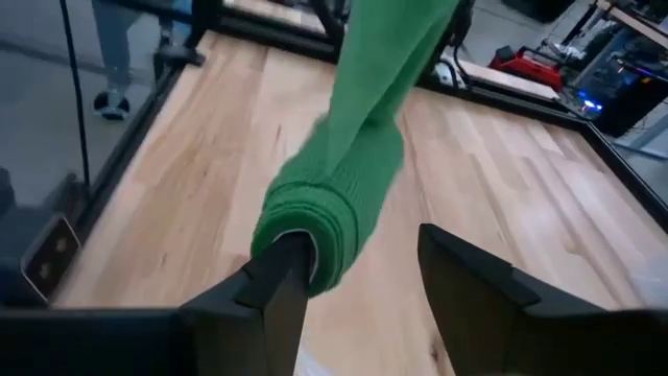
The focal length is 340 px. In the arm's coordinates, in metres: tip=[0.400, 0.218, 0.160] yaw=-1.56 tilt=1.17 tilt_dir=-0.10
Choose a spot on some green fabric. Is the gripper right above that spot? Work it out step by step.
Green fabric: at (330, 184)
Going straight down, the gripper lands at: (366, 242)
Gap right in the picture ≈ -0.015 m
Gap up in the picture ≈ 0.012 m
Picture right, in the arm's axes = (cos(yaw), sin(yaw)) = (cos(-1.56), sin(-1.56)) = (0.011, -1.000)
Picture up, in the arm's axes = (-sin(yaw), cos(yaw)) = (1.000, 0.011)
Move = gap right × picture right + gap up × picture up = -0.015 × (0.011, -1.000) + 0.012 × (1.000, 0.011) = (0.012, 0.015) m
Goal = tip + move = (0.400, 0.218) + (0.012, 0.015) = (0.412, 0.233) m
Distance to move = √(0.012² + 0.015²) = 0.019 m
Lined up (within 0.02 m)? 0.019 < 0.02, so yes
